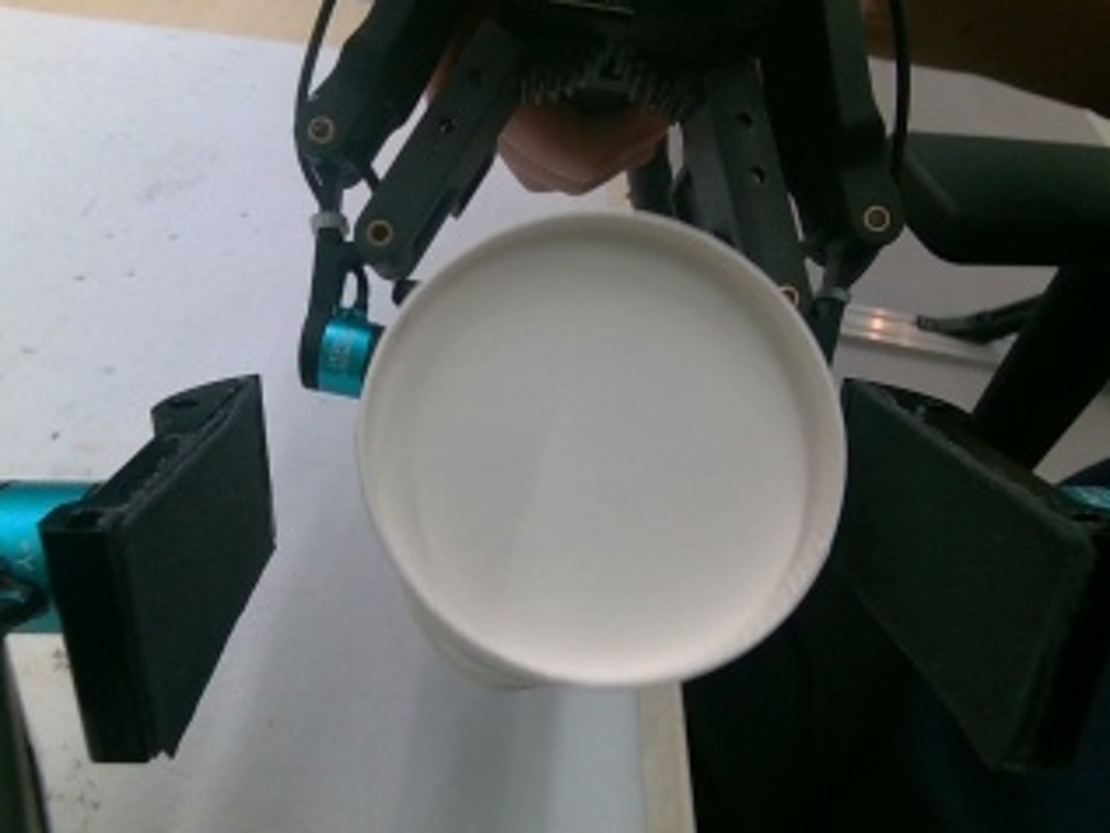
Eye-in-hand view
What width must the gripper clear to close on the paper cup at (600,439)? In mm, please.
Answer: 51 mm.
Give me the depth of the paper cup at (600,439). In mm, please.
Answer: 81 mm.
